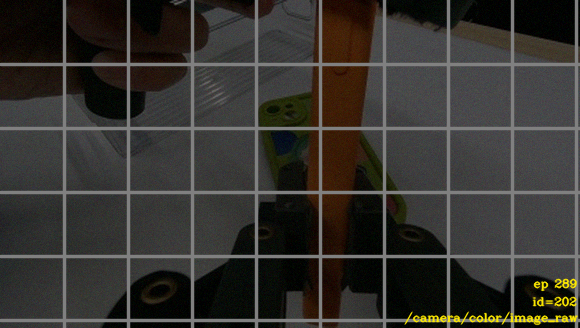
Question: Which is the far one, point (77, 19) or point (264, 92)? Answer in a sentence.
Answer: When point (77, 19) and point (264, 92) are compared by camera distance, the farther is point (264, 92).

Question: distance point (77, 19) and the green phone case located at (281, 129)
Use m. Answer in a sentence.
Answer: The vector from point (77, 19) to the green phone case located at (281, 129) has a length of 0.155 metres.

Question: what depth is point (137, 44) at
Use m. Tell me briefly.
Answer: Point (137, 44) lies at roughly 0.129 metres from the camera.

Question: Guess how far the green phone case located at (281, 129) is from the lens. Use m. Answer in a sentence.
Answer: The z-distance from the camera to the green phone case located at (281, 129) is 0.247 metres.

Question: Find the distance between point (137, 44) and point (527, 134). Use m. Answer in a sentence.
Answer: A straight line from point (137, 44) to point (527, 134) would be 0.270 metres long.

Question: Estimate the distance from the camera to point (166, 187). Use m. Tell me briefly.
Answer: Along the camera's viewing axis, point (166, 187) is 0.229 metres out.

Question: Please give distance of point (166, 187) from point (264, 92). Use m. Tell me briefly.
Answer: The distance separating point (166, 187) and point (264, 92) is roughly 0.138 metres.

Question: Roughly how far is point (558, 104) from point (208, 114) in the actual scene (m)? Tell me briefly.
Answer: Straight-line distance, point (558, 104) to point (208, 114): 0.307 metres.

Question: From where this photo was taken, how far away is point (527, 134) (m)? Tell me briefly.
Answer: Point (527, 134) has a depth from the camera of 0.228 metres.

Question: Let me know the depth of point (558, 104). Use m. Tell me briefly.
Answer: The distance from the camera to point (558, 104) is 0.248 metres.

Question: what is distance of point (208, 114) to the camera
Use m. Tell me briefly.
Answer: The scene depth at point (208, 114) is 0.289 metres.

